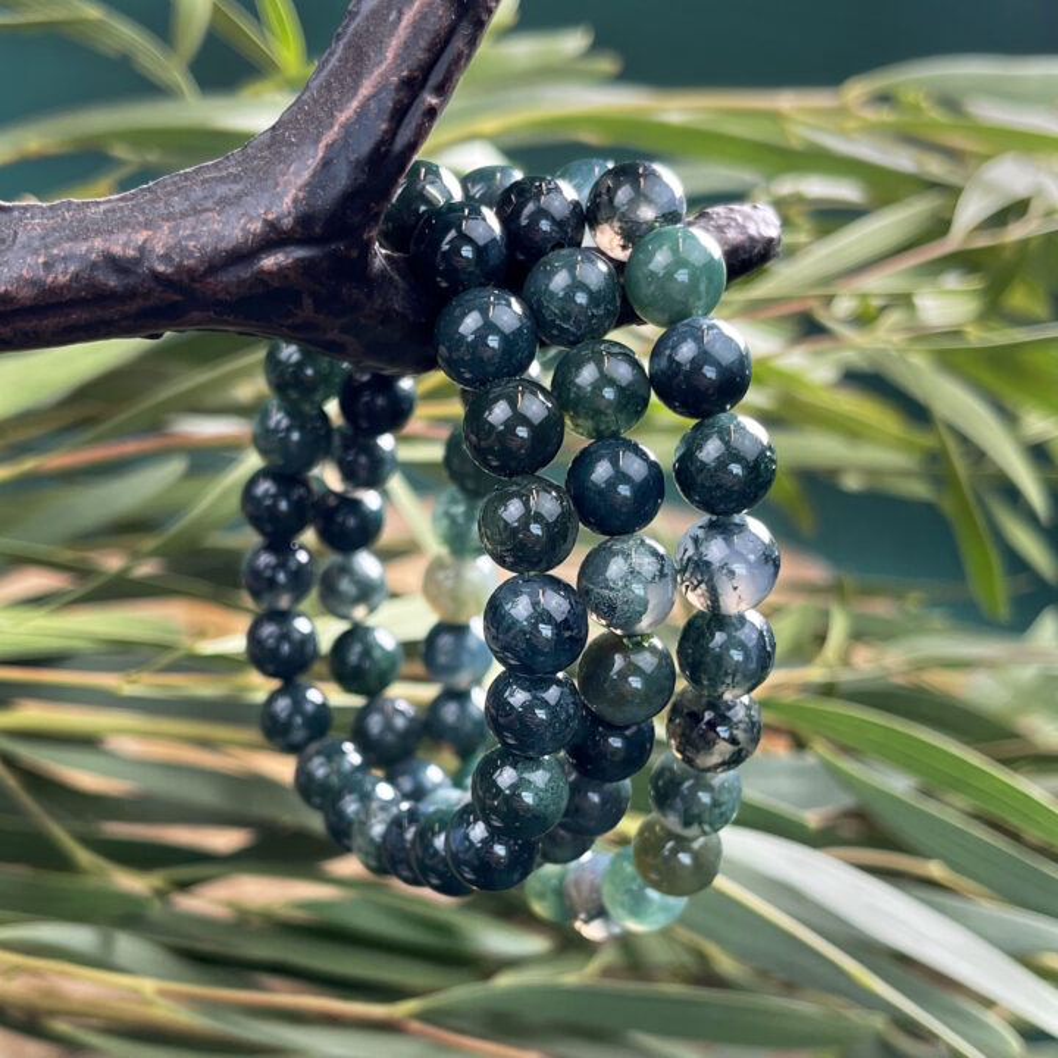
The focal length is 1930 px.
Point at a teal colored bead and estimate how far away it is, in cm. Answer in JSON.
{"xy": [675, 275], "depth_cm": 15.2}
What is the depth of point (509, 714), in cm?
15.5
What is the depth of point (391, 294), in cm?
15.3
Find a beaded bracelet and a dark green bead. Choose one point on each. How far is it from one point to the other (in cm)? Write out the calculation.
Beaded bracelet: pixel (531, 529), depth ≈ 15.2 cm
Dark green bead: pixel (725, 463), depth ≈ 15.2 cm
Gap across the image ≈ 1.6 cm
Depth gap = 15.2 − 15.2 = 0.0 cm
Distance = √(gap across the image² + depth gap²) = √(1.6² + 0.0²) = 1.6 cm
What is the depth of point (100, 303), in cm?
14.5
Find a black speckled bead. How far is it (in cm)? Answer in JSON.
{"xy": [616, 485], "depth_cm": 15.3}
